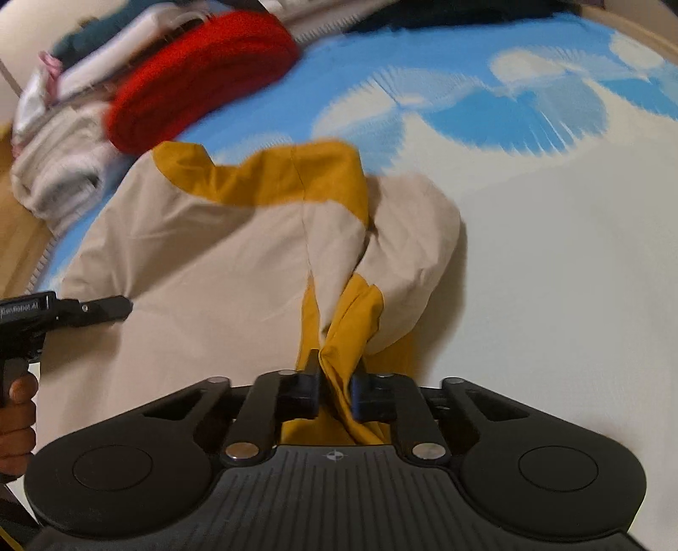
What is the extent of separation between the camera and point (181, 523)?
3.4 cm

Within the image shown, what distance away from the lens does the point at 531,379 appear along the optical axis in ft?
0.551

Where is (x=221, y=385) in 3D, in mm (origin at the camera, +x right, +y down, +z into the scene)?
(-34, 30, 86)

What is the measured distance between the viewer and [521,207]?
0.800ft

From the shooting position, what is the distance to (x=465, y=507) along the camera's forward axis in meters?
0.040

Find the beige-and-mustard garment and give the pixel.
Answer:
(237, 254)

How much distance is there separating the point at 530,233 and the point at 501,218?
3.2cm

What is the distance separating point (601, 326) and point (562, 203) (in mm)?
121

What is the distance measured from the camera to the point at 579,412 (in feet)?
0.452

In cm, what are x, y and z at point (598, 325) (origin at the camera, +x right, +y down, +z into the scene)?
(17.4, 2.7, 15.8)

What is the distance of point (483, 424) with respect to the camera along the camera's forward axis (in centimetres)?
6.2

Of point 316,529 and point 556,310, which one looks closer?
point 316,529

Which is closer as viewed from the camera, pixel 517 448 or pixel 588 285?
pixel 517 448

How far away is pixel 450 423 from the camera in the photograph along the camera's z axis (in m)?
0.074

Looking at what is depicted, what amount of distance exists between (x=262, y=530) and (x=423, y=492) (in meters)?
0.027

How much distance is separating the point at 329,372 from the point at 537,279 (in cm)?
18.0

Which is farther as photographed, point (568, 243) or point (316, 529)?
point (568, 243)

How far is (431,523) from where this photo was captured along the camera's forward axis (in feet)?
0.123
